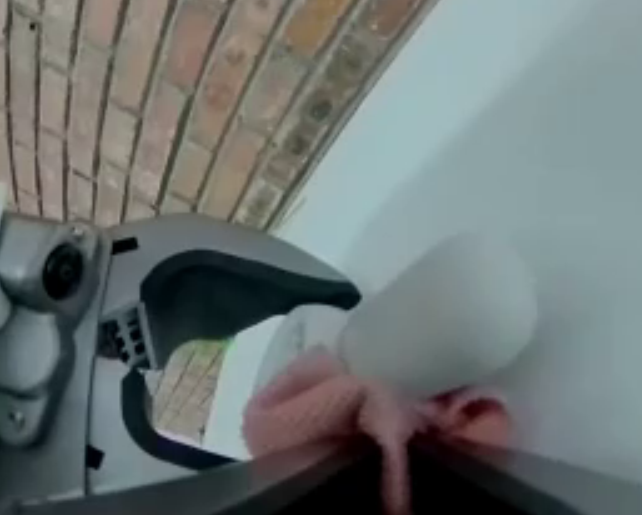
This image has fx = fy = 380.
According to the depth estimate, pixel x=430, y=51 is 288 millimeters from the camera.
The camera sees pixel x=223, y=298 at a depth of 174 millimeters.
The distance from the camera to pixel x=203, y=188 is 581 millimeters.
